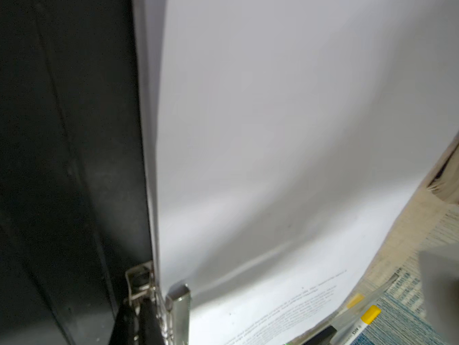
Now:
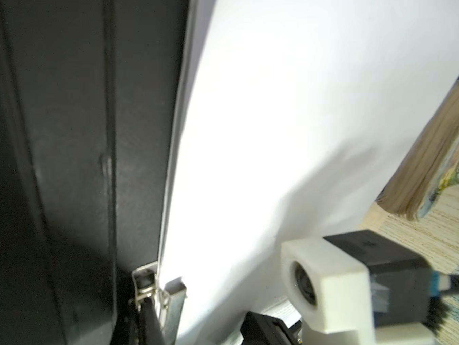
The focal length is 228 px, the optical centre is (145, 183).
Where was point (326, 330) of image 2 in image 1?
moved
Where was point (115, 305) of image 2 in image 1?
moved
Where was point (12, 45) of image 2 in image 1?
moved
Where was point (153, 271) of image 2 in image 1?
moved
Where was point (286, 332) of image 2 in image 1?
moved
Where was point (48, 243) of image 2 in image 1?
moved
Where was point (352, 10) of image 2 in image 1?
out of view
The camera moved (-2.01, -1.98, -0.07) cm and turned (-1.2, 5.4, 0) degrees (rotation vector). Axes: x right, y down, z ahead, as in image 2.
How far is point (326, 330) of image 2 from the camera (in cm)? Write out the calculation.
Match in image 1: it moved, so can't triangulate
Depth by eye ≈ 9.5 cm
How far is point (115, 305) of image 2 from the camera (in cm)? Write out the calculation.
Match in image 1: it moved, so can't triangulate
Depth by eye ≈ 9.2 cm
